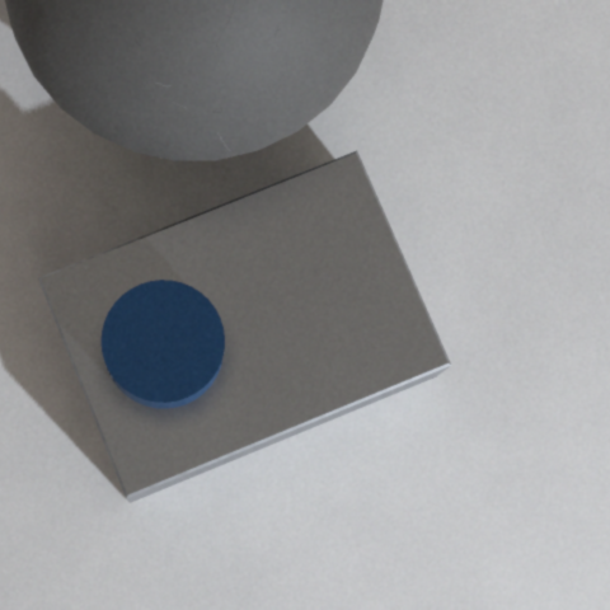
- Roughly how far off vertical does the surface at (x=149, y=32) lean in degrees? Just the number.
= 53
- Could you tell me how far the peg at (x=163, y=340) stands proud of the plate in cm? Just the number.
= 1.0
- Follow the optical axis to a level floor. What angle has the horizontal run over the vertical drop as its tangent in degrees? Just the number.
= 10
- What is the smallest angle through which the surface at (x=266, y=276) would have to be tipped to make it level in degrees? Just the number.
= 0
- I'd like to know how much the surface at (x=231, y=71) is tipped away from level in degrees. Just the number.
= 50
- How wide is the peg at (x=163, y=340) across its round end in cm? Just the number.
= 2.1
